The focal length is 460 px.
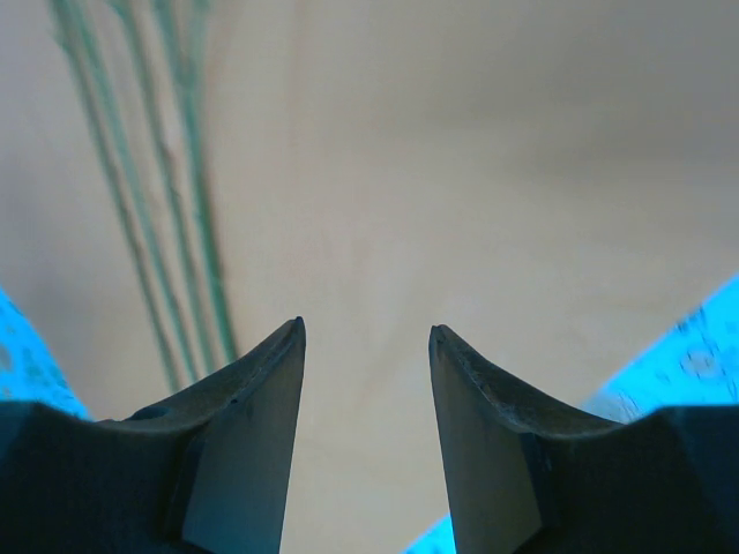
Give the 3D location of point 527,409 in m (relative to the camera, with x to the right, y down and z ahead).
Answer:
(0.027, 0.023, 0.079)

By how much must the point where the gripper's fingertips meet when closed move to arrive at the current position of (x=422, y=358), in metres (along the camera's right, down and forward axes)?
(0.029, 0.027, 0.101)

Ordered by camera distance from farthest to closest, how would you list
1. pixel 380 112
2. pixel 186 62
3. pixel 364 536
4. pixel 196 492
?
pixel 364 536 → pixel 186 62 → pixel 380 112 → pixel 196 492

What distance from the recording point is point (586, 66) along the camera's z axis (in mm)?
178

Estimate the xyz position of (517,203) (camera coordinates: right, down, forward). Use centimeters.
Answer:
(6.6, -3.2, 20.4)

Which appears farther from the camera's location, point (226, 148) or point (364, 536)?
point (364, 536)

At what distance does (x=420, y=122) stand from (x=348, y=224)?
67 mm

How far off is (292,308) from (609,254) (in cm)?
17.9

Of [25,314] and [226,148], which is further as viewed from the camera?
[25,314]

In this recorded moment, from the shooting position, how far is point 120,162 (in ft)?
1.070

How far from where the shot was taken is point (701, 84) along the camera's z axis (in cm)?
16.3

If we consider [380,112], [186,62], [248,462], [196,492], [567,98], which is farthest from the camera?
[186,62]

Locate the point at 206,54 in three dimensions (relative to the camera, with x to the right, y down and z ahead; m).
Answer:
(-0.097, -0.129, 0.263)

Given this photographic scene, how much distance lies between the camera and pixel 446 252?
8.93 inches

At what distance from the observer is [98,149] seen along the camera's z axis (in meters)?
0.335

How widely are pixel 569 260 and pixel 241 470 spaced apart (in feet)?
0.557

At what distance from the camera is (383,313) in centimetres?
25.3

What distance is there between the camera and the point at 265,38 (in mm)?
242

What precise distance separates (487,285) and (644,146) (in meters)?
0.088

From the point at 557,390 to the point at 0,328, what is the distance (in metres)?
0.575

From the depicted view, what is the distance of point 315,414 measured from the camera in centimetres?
30.0

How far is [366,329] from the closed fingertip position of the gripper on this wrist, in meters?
0.113

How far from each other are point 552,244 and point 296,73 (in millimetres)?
157

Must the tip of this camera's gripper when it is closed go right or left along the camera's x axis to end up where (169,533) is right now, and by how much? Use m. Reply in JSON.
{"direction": "left", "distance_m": 0.025}

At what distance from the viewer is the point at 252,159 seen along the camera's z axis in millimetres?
268

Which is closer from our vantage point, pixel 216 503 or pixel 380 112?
pixel 216 503

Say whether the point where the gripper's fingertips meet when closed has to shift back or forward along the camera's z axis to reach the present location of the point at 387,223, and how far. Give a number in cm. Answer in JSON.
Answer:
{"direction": "forward", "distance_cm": 8.9}
